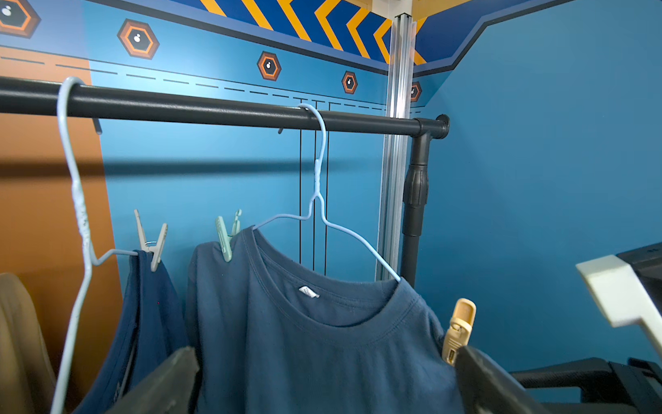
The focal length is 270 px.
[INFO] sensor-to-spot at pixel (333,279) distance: 278 mm
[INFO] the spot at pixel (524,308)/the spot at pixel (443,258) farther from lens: the spot at pixel (443,258)
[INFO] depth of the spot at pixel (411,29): 639 mm
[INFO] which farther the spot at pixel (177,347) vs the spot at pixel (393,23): the spot at pixel (393,23)
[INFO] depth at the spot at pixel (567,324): 479 mm
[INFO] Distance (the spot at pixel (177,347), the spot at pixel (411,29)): 747 mm
